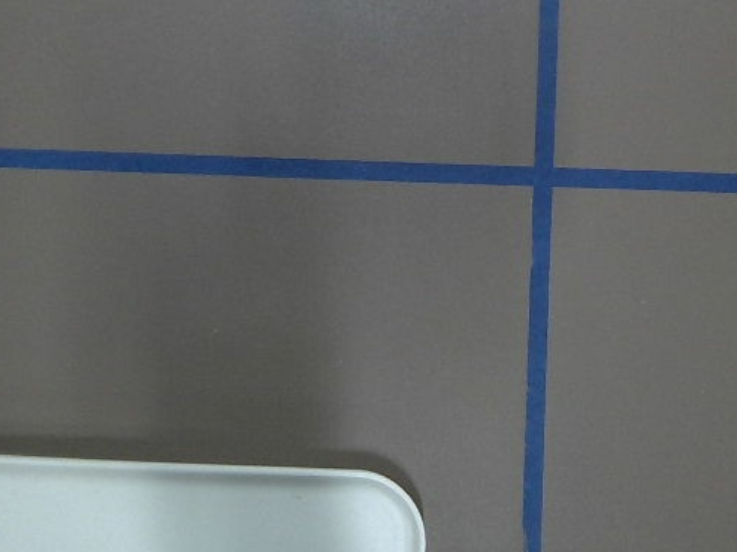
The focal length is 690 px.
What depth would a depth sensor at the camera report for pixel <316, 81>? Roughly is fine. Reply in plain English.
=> From the lens, pixel <316, 81> is about 355 millimetres away.
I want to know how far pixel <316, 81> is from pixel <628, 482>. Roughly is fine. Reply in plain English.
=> Going straight from pixel <316, 81> to pixel <628, 482> covers 262 millimetres.
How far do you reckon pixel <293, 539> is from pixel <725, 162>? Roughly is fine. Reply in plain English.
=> In the real scene, pixel <293, 539> and pixel <725, 162> are separated by 294 millimetres, point to point.
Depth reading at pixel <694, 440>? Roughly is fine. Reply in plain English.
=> Pixel <694, 440> is at a depth of 351 millimetres.
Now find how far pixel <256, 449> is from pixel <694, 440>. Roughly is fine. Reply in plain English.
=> From pixel <694, 440> to pixel <256, 449> it is 226 millimetres.
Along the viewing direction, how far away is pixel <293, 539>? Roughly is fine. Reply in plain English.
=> The estimated depth of pixel <293, 539> from the camera is 353 millimetres.
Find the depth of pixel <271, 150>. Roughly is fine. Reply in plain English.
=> The camera sees pixel <271, 150> at a depth of 356 millimetres.
